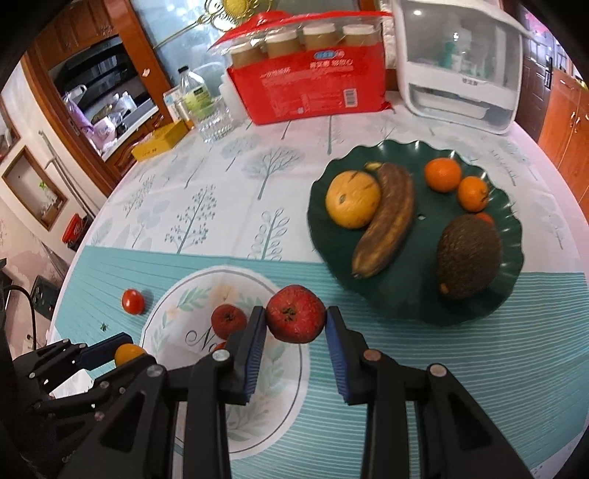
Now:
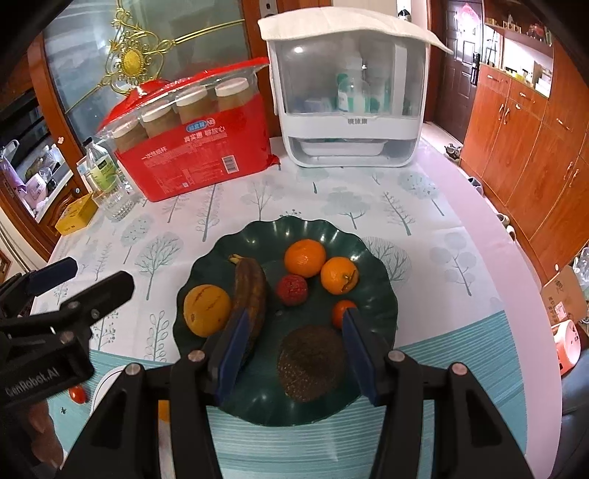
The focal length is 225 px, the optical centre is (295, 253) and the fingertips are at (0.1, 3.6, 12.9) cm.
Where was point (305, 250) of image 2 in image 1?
[445, 165]
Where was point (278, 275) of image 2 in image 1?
[416, 186]
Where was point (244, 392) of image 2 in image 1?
[393, 287]
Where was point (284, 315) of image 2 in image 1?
[427, 219]
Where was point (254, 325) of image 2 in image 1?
[411, 216]
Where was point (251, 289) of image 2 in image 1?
[406, 181]
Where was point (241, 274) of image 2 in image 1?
[390, 171]
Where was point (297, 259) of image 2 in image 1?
[438, 171]
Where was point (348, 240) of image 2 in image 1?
[475, 170]
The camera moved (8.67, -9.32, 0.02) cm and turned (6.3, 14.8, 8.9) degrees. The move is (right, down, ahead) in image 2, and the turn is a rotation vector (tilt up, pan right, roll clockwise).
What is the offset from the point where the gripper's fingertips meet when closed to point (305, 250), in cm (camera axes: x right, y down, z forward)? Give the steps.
Match in image 1: (445, 165)
Lens distortion: too large to triangulate
Estimated depth: about 24.4 cm
Right of the camera = (x - centre x) * depth / focal length = (305 - 295) * 24.4 / 225 = 1.1 cm
Down from the camera = (y - centre y) * depth / focal length = (250 - 253) * 24.4 / 225 = -0.3 cm
From the fingertips = (right, down, depth) - fingertips = (1.1, -0.3, 24.4) - (0.1, 3.6, 12.9) = (1.0, -3.9, 11.5) cm
Between the fingers? no
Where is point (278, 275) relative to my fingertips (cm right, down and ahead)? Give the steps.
Match in image 1: (416, 186)
Lens distortion: too large to triangulate
Estimated depth: about 26.5 cm
Right of the camera = (x - centre x) * depth / focal length = (278 - 295) * 26.5 / 225 = -2.0 cm
Down from the camera = (y - centre y) * depth / focal length = (275 - 253) * 26.5 / 225 = 2.6 cm
From the fingertips = (right, down, depth) - fingertips = (-2.0, 2.6, 26.5) - (0.1, 3.6, 12.9) = (-2.1, -1.0, 13.6) cm
Between the fingers? no
